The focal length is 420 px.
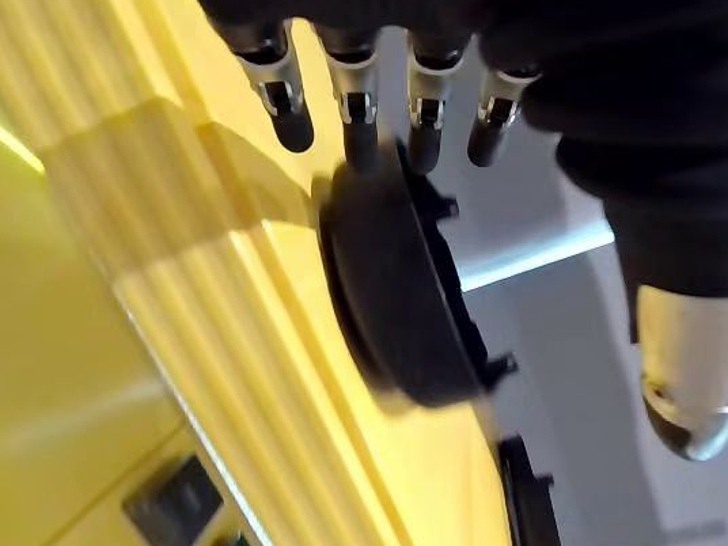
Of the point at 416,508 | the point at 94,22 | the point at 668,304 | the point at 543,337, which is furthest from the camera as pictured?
the point at 543,337

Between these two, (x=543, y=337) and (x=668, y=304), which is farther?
(x=543, y=337)

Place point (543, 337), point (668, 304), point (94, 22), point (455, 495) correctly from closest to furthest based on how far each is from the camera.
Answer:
point (668, 304) → point (94, 22) → point (455, 495) → point (543, 337)

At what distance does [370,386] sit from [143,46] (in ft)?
0.423

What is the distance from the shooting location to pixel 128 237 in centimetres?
13.8

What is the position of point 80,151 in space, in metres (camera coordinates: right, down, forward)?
(-0.082, -0.035, 0.134)

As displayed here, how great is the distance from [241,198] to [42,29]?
0.219ft

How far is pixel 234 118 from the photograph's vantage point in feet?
0.449

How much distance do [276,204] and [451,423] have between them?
0.211m

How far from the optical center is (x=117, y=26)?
0.401ft

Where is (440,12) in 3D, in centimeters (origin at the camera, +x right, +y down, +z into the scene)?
(1.0, -3.4, 5.7)

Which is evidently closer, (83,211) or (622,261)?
(622,261)

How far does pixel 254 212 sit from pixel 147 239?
34 mm

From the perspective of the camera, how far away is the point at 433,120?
13.0cm

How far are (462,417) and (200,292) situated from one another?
27.3cm

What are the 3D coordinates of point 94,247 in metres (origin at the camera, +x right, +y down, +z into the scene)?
(-0.084, -0.007, 0.142)

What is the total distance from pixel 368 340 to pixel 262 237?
0.067m

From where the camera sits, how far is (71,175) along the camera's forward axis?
13.6 centimetres

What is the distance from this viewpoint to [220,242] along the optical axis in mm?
131

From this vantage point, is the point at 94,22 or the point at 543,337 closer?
the point at 94,22

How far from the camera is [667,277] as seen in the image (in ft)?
0.214

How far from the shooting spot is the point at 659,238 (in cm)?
6.3

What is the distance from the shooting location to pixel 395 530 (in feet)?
0.500
